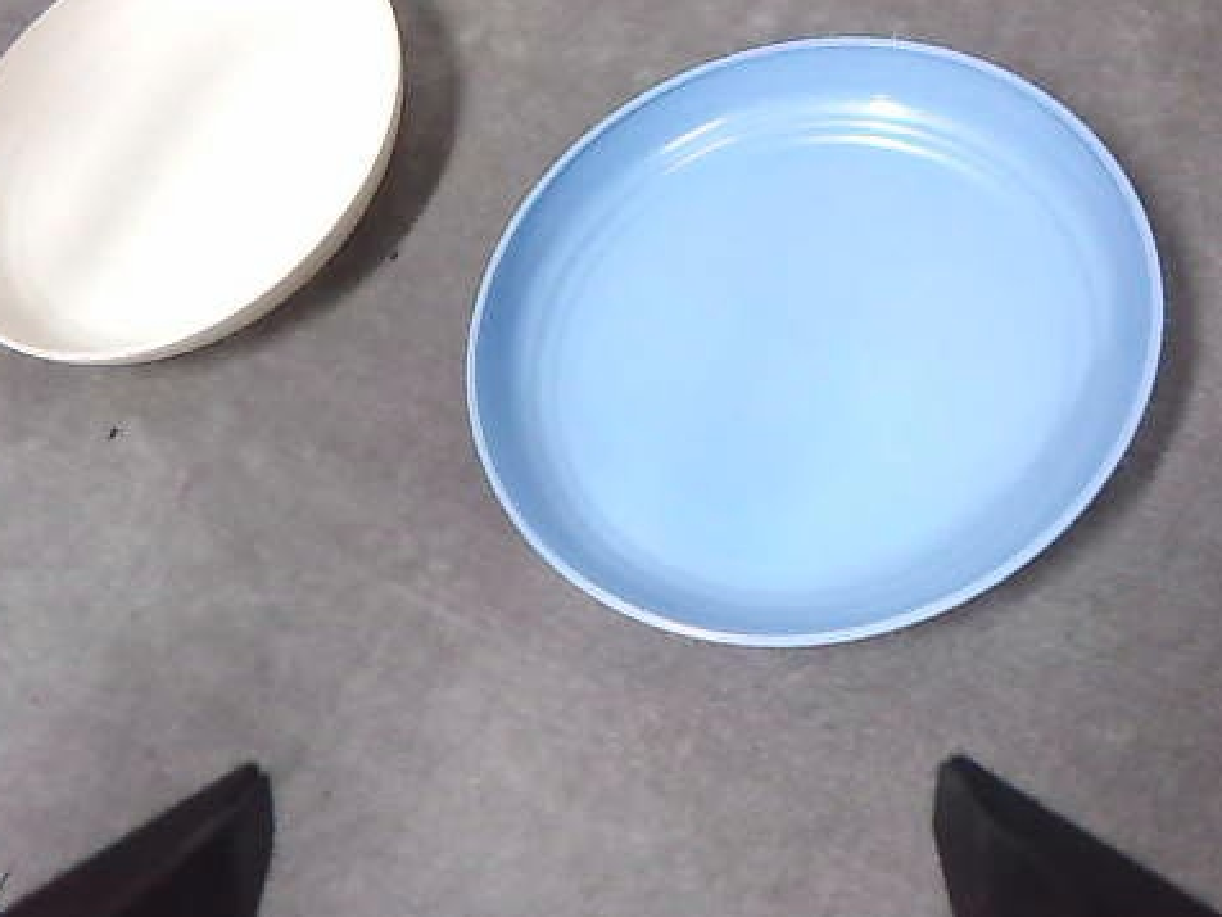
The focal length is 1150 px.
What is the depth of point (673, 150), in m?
0.387
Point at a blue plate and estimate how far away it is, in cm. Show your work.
Location: (817, 337)
Endpoints: (471, 428), (1156, 256)
Size in pixels = sqrt((1156 - 471)^2 + (428 - 256)^2) = 706 px
Actual size: about 19.9 cm
Distance = focal length * actual size / size in pixels = 1150 * 19.9 / 706 = 32.4 cm
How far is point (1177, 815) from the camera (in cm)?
28.8
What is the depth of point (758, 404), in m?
0.354
